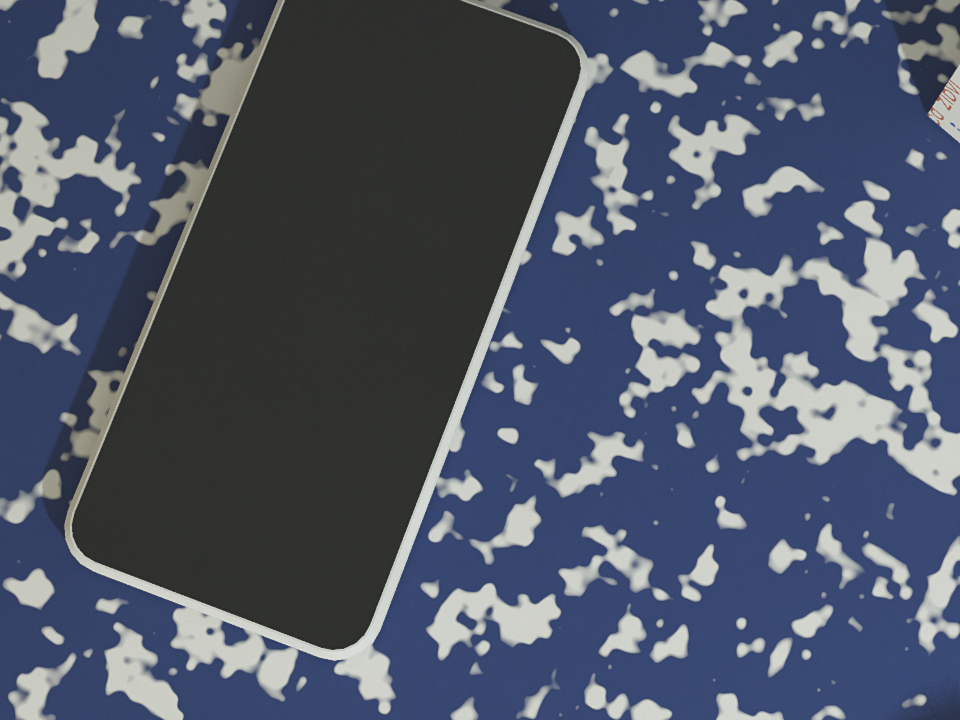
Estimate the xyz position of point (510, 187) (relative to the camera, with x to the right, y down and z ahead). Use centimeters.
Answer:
(0.7, -4.0, 49.7)

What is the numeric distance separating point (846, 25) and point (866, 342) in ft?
0.253

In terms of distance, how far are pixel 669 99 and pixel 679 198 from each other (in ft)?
0.080

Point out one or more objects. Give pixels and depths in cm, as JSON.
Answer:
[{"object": "phone", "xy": [328, 314], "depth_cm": 49.2}]

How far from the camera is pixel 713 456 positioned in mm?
493

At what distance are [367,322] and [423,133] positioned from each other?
0.047 m

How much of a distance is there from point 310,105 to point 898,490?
0.534 feet

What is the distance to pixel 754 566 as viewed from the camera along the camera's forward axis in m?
0.488

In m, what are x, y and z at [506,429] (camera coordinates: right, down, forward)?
(0.006, 0.016, 0.495)

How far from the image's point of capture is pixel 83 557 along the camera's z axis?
0.483 metres

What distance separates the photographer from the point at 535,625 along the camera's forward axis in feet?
1.595

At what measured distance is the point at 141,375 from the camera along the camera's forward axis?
49.0cm

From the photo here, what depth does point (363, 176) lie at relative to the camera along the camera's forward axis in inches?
19.59

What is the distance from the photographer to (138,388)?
489 mm

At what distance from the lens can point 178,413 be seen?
488 millimetres
